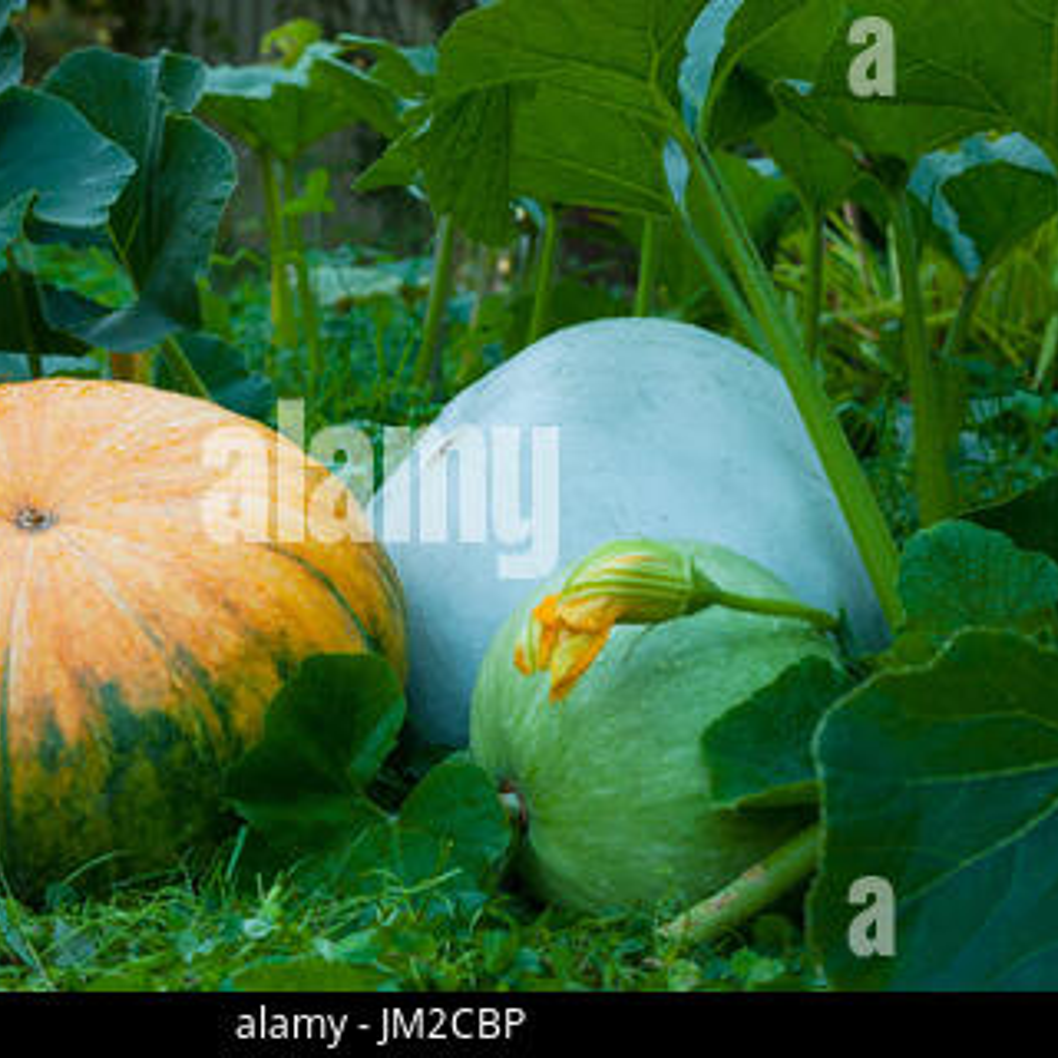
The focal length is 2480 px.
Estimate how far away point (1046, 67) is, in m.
1.273
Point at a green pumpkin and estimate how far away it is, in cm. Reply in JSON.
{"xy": [639, 748], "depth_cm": 125.4}
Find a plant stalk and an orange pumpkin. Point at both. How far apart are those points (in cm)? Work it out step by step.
Plant stalk: pixel (808, 391), depth ≈ 137.2 cm
Orange pumpkin: pixel (14, 633), depth ≈ 129.9 cm
Gap in the image plane ≈ 44.8 cm
Depth gap = 137.2 − 129.9 = 7.3 cm
Total distance = √(gap in the image plane² + depth gap²) = √(44.8² + 7.3²) = 45.4 cm
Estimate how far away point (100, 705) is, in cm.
129.2
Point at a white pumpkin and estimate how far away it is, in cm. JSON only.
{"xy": [610, 481], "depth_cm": 146.3}
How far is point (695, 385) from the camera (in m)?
1.517
